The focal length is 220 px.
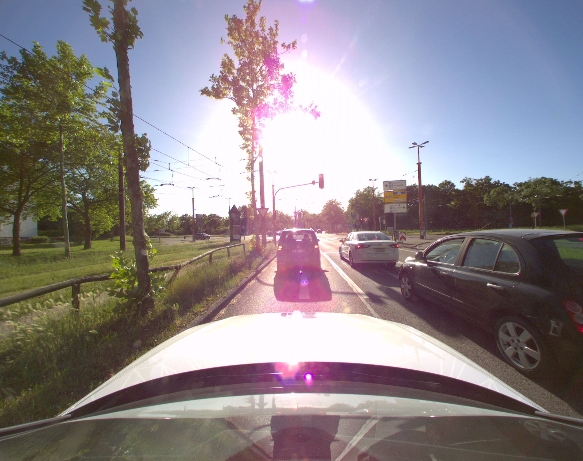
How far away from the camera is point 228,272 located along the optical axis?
260 inches

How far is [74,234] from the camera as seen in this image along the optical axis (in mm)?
35077

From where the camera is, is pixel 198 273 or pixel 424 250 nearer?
pixel 424 250

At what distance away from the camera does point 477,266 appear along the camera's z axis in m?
3.14

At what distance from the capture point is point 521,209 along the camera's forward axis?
55447mm

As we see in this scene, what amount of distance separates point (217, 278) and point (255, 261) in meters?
3.12

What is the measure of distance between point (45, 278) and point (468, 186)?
80.5 m

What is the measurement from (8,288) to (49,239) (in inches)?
1843

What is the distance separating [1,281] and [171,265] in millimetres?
7368

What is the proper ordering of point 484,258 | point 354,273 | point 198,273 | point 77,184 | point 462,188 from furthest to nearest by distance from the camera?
point 462,188, point 77,184, point 354,273, point 198,273, point 484,258

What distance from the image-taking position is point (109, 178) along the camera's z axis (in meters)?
21.5

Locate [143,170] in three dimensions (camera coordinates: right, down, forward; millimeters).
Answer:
(-2668, -1008, 3823)

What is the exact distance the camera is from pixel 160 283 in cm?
383

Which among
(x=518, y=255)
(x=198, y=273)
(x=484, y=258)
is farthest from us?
(x=198, y=273)

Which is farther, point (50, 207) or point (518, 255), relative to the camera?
point (50, 207)

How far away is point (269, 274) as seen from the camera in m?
7.76

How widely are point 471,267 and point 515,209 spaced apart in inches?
2981

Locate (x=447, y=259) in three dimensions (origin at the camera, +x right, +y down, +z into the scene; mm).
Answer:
(2562, 512, 3693)

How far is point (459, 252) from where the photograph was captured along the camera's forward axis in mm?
3369

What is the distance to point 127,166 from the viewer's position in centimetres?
372

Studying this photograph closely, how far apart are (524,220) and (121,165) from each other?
78.0 metres

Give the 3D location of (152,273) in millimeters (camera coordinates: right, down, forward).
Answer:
(-2433, 743, 3706)

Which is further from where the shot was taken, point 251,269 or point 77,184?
point 77,184
